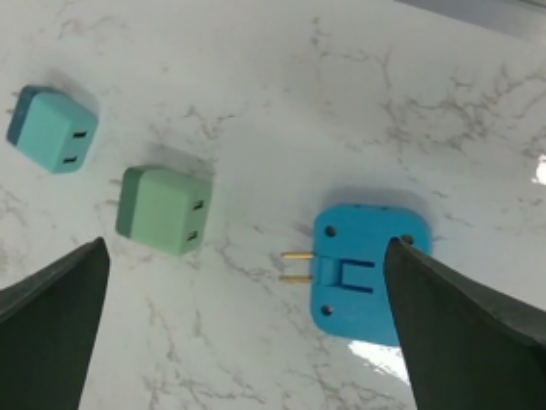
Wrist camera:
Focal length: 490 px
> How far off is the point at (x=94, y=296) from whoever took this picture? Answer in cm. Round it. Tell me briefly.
About 14 cm from the camera.
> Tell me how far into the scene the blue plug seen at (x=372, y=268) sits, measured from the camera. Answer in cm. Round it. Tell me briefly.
About 24 cm from the camera.
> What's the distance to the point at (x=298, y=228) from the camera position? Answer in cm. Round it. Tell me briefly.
Around 26 cm.
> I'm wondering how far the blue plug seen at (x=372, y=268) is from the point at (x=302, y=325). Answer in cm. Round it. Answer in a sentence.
The distance is about 6 cm.
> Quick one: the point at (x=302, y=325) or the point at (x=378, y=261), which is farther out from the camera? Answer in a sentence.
It's the point at (x=302, y=325).
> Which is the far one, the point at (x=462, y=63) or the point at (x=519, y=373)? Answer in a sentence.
The point at (x=462, y=63) is deeper.
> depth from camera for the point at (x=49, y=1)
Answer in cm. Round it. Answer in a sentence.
I'd estimate 31 cm.
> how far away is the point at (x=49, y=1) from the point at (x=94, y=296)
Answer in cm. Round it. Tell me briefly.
About 25 cm, straight-line.
